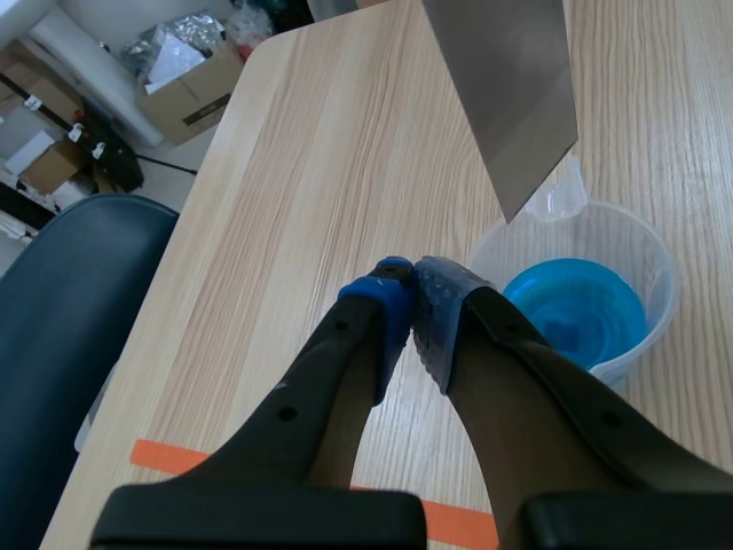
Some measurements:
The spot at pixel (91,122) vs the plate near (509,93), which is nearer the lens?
The plate near (509,93).
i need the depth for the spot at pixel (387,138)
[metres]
Approximately 0.426 m.
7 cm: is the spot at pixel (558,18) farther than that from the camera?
Yes.
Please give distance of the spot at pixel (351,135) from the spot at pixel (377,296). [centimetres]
Approximately 37.8 cm.
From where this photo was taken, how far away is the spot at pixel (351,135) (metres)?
Approximately 0.448 m.
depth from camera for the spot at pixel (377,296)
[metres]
Approximately 0.101 m.
